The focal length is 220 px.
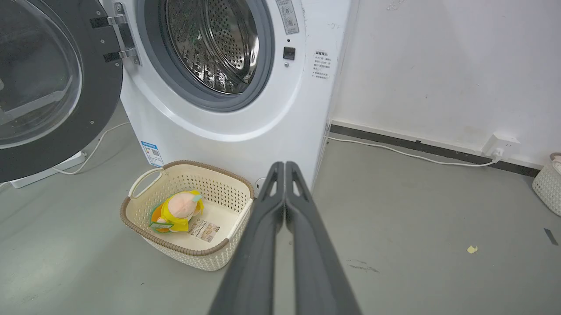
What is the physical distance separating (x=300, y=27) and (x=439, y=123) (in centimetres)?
79.8

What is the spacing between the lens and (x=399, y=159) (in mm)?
958

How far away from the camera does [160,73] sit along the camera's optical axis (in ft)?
1.83

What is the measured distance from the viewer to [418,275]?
1.932ft

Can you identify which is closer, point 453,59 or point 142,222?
point 142,222

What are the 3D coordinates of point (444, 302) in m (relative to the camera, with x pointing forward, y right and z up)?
(0.538, 0.422, -0.345)

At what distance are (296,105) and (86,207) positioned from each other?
2.497 ft

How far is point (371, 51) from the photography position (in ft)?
2.67

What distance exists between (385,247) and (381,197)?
207 mm

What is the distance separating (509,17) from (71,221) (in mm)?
1513

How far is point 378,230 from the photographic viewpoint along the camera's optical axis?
0.69 meters

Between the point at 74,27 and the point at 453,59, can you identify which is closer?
the point at 74,27

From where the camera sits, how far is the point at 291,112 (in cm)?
48.0

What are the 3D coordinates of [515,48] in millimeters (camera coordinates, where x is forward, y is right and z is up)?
(668, 769, 400)

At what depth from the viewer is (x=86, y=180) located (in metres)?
0.78

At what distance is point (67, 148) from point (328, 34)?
637mm

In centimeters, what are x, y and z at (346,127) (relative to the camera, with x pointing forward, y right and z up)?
(103.2, 30.7, 20.6)

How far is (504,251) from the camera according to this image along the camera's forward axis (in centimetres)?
64.1

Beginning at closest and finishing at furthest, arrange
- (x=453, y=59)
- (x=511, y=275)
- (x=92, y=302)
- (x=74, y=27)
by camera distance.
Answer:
(x=74, y=27)
(x=92, y=302)
(x=511, y=275)
(x=453, y=59)

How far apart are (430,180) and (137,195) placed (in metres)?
1.03

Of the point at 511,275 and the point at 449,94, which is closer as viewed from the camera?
the point at 511,275

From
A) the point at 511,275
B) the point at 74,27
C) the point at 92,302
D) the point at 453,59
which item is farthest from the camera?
the point at 453,59

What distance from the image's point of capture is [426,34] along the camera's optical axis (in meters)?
0.73
